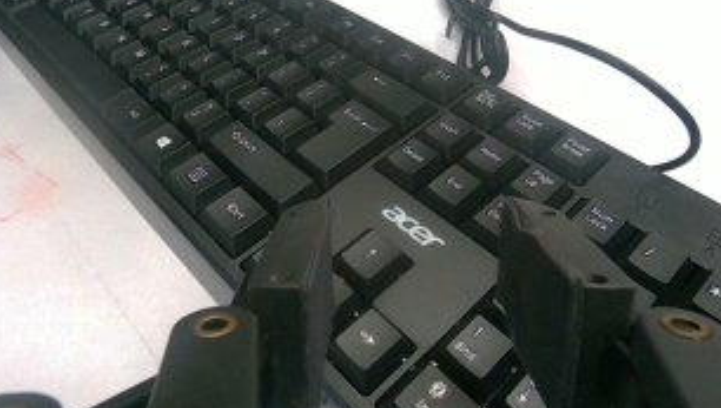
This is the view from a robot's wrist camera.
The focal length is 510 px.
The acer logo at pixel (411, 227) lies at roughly 162 mm from the camera.
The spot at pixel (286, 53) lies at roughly 226 mm from the camera.
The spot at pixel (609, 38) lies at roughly 261 mm from the camera.
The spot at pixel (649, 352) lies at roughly 63 mm from the camera.
